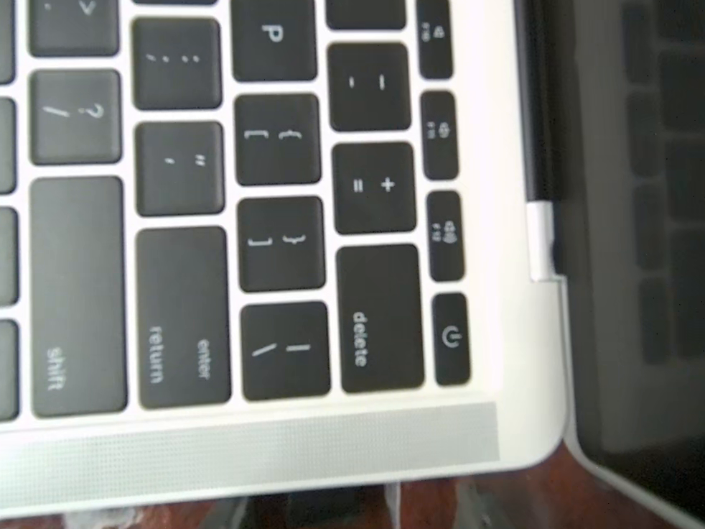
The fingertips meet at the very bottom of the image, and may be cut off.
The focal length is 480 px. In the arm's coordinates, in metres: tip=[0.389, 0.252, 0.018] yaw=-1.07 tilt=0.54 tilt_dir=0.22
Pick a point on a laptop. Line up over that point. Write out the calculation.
Laptop: pixel (233, 152)
Where the gripper would land: (353, 501)
Error right in the picture ≈ -0.025 m
Error up in the picture ≈ 0.065 m
Picture right, in the arm's axes = (cos(yaw), sin(yaw)) = (cos(-1.07), sin(-1.07)) = (0.480, -0.877)
Picture up, in the arm's axes = (-sin(yaw), cos(yaw)) = (0.877, 0.480)
Move = error right * picture right + error up * picture up = -0.025 * (0.480, -0.877) + 0.065 * (0.877, 0.480) = (0.045, 0.053) m
Target = tip + move = (0.389, 0.252) + (0.045, 0.053) = (0.434, 0.305) m
Distance to move = sqrt(0.045^2 + 0.053^2) = 0.070 m
Already lined up (within 0.02 m)? 0.070 >= 0.02, so no
